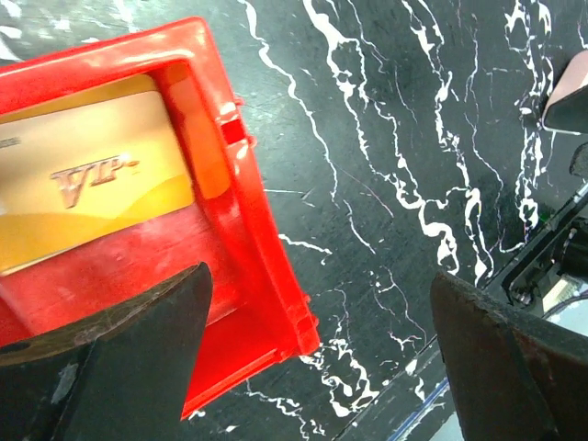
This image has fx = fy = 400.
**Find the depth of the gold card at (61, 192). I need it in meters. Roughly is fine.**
Approximately 0.17 meters.

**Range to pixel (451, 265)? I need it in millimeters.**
Pixel (451, 265) sits about 336 millimeters away.

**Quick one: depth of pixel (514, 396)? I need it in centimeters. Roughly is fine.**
The camera is 8 centimeters from pixel (514, 396).

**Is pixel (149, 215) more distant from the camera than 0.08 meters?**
Yes.

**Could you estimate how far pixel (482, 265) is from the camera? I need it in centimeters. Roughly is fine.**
36 centimeters from the camera.

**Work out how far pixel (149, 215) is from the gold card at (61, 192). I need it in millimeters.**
Just about 35 millimeters.

